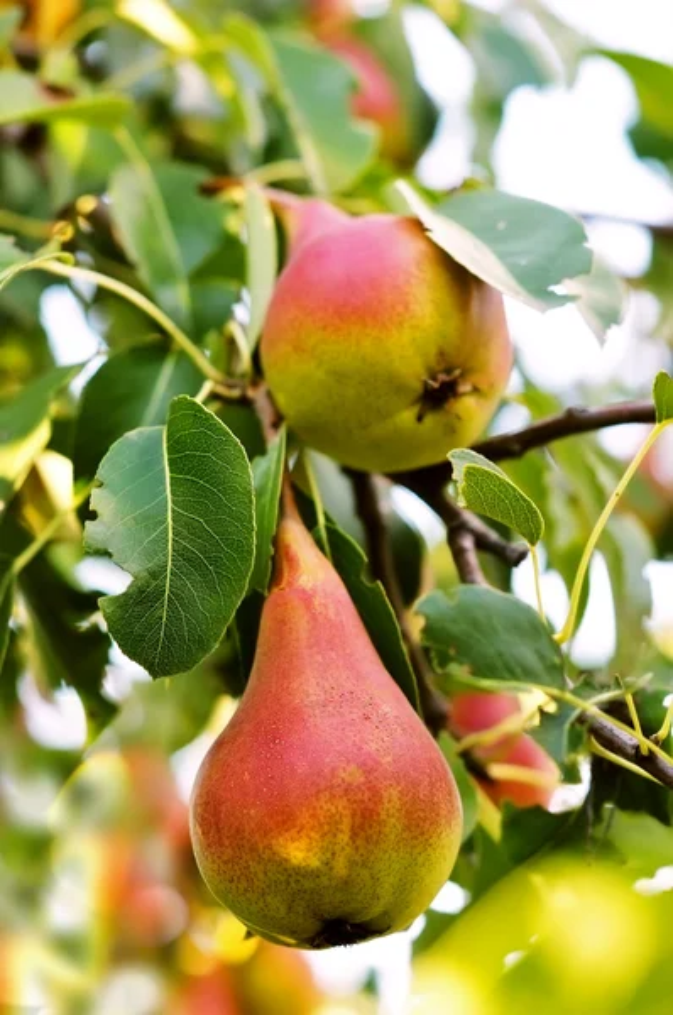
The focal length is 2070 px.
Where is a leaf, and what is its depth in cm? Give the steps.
Pixel: (175, 535)
Opposite edges: (168, 674), (185, 396)
Span in the image = √((185 − 168)² + (674 − 396)²) = 279 px
True span ≈ 7.1 cm
Distance = focal length × true span ÷ span in the image = 2070 × 7.1 ÷ 279 = 52.7 cm
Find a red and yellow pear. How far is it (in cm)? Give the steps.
Pixel: (323, 775)
Opposite edges: (289, 504), (337, 944)
Span in the image = √((337 − 289)² + (944 − 504)²) = 443 px
True span ≈ 11.1 cm
Distance = focal length × true span ÷ span in the image = 2070 × 11.1 ÷ 443 = 51.9 cm
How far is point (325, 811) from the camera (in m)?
0.503
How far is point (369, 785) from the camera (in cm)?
50.8
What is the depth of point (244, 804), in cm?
51.2
